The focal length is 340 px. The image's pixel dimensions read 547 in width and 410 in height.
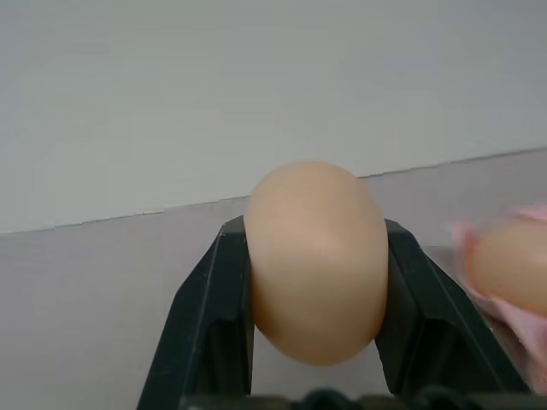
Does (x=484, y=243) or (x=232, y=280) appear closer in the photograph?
(x=232, y=280)

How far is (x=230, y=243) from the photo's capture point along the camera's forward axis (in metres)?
0.074

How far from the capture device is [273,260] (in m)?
0.067

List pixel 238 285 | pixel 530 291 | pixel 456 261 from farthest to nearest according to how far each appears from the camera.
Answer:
pixel 456 261 > pixel 530 291 > pixel 238 285

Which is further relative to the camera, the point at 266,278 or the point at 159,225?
the point at 159,225

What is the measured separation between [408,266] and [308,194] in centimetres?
2.5

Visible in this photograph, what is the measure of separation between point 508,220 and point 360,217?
10.8cm

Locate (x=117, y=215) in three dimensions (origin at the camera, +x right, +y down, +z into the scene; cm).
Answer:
(-8.1, 0.4, 17.3)

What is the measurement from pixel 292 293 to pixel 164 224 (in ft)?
0.394

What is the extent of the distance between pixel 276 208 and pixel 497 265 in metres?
0.103

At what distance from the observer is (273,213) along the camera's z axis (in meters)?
0.071

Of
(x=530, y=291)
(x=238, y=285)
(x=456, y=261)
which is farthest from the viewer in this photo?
(x=456, y=261)

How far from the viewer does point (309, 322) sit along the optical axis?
0.066 m

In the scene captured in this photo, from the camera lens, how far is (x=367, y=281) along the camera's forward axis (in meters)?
0.065

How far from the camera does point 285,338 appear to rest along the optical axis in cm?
6.9

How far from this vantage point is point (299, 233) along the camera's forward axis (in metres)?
0.067

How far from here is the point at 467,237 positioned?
14.0 centimetres

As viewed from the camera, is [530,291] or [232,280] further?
[530,291]

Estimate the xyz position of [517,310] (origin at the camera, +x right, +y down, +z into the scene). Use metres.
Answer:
(0.086, 0.037, 0.117)

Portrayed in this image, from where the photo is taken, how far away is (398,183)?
0.644 ft

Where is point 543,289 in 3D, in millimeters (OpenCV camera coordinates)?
(92, 28, 112)
